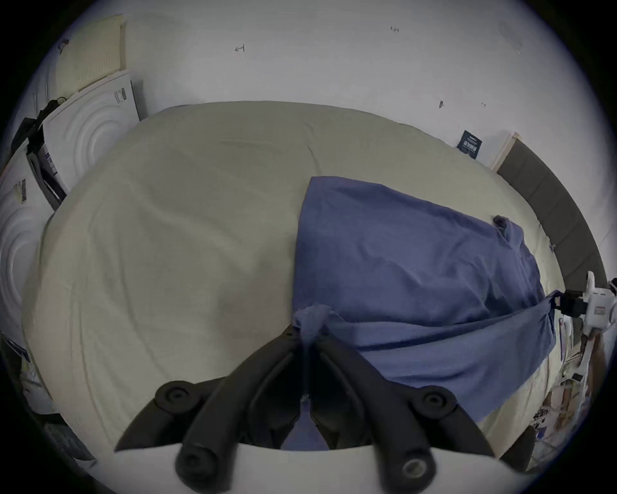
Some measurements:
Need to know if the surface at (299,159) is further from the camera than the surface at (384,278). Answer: yep
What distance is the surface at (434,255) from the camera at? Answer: The surface at (434,255) sits 19.2cm from the camera.
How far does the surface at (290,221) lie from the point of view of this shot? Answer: The estimated depth of the surface at (290,221) from the camera is 19.9cm.
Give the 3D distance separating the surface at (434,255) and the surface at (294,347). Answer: The surface at (434,255) and the surface at (294,347) are 20.2cm apart.
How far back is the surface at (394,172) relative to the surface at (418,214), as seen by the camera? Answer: The camera's distance to the surface at (394,172) is greater than its distance to the surface at (418,214) by 7.8cm.
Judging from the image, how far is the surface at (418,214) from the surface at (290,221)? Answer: The segment joining the surface at (418,214) and the surface at (290,221) has a length of 17.7cm.
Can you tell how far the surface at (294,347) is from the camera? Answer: Relative to the camera, the surface at (294,347) sits at a depth of 8.1cm.
